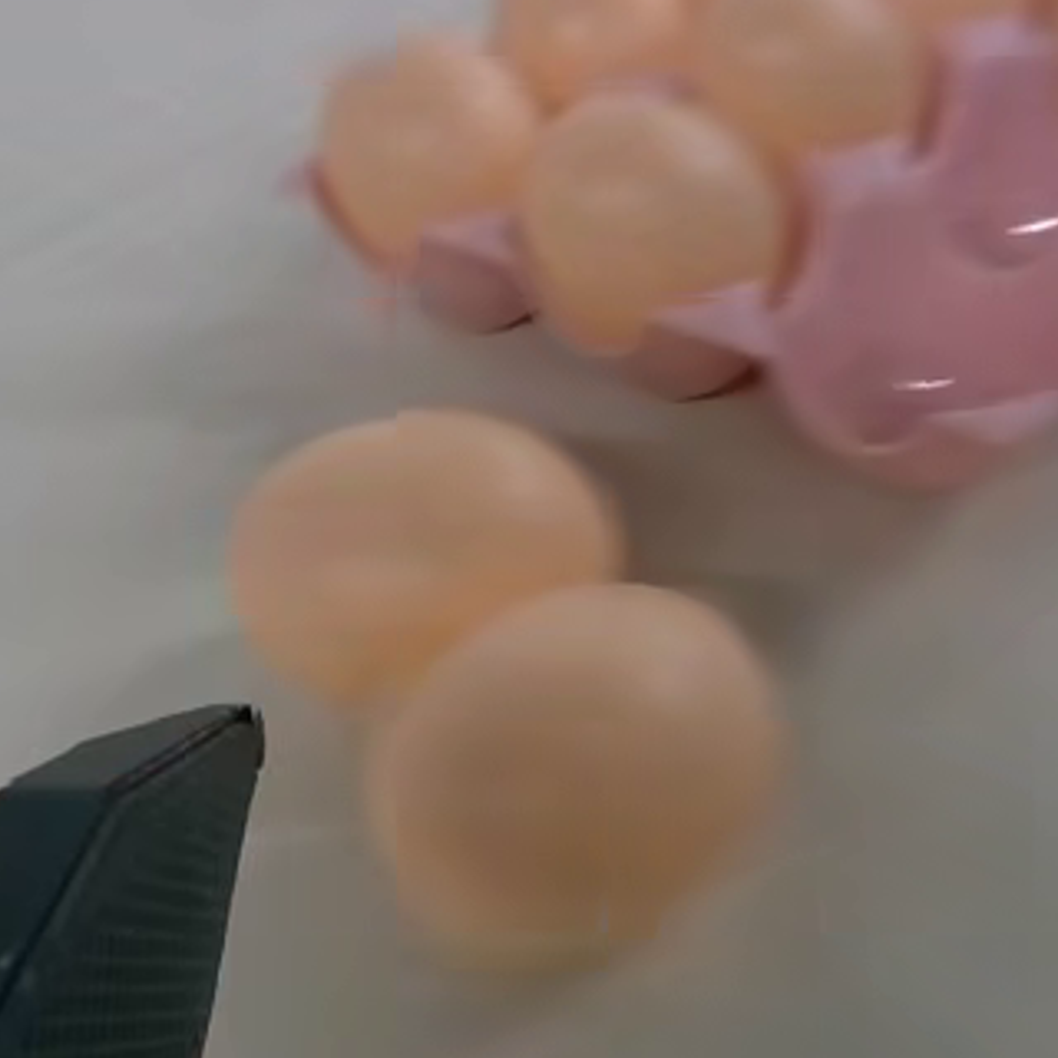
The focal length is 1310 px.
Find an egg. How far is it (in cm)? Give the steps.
Location: (576, 768)
Edge pixels: (479, 635), (671, 908)
Size in the image = sqrt((671 - 479)**2 + (908 - 635)**2) = 334 px
Real size ~ 3.4 cm
Depth = focal length * real size / size in the image = 1310 * 3.4 / 334 = 13.3 cm
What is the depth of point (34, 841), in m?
0.071
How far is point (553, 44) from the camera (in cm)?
20.1
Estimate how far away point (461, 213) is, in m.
0.197
